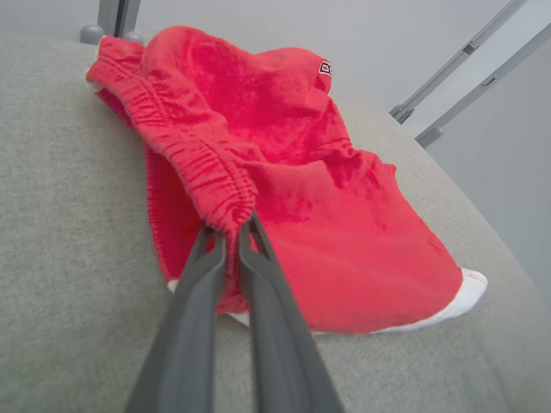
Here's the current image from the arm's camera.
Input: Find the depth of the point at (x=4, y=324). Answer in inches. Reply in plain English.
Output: The range from the camera to the point at (x=4, y=324) is 3.8 inches.
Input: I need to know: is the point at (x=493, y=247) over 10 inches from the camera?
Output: Yep.
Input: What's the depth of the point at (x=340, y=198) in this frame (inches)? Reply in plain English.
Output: The point at (x=340, y=198) is at a depth of 9.3 inches.
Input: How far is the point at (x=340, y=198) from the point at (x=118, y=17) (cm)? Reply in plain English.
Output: The estimated distance from the point at (x=118, y=17) to the point at (x=340, y=198) is 51.1 centimetres.
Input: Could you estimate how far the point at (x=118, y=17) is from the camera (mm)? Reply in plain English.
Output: The point at (x=118, y=17) appears at a camera distance of 457 millimetres.
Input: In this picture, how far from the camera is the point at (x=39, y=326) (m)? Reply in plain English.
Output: The point at (x=39, y=326) is at a depth of 0.102 metres.
